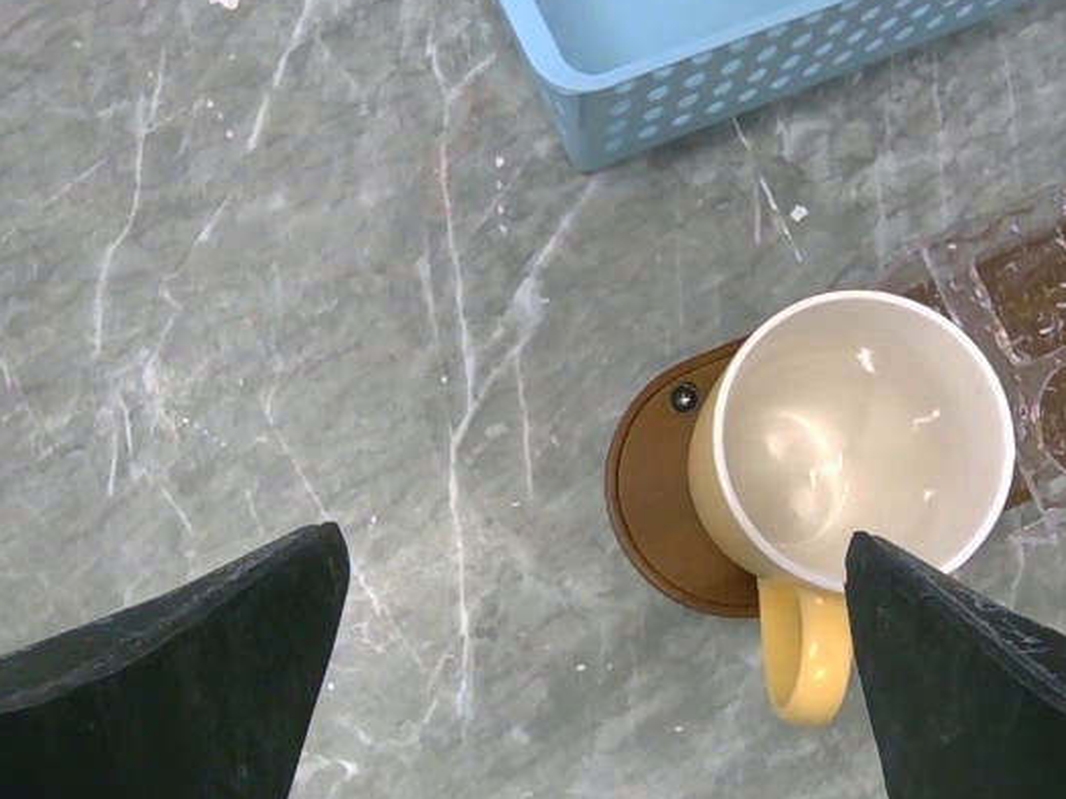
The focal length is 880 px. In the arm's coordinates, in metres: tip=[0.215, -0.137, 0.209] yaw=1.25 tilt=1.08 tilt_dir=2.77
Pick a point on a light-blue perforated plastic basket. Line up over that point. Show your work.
Light-blue perforated plastic basket: at (747, 47)
Going straight down, the gripper lands at: (563, 589)
Offset right in the image ≈ 0.058 m
Offset up in the image ≈ 0.185 m
Image right, in the arm's axes = (cos(yaw), sin(yaw)) = (cos(1.25), sin(1.25)) = (0.315, 0.949)
Image up, in the arm's axes = (-sin(yaw), cos(yaw)) = (-0.949, 0.315)
Move = offset right × image right + offset up × image up = 0.058 × (0.315, 0.949) + 0.185 × (-0.949, 0.315) = (-0.157, 0.113) m
Target = tip + move = (0.215, -0.137) + (-0.157, 0.113) = (0.058, -0.024) m
Distance to move = √((-0.157)² + 0.113²) = 0.193 m
Lined up to begin with (within 0.02 m)? 0.193 ≥ 0.02, so no
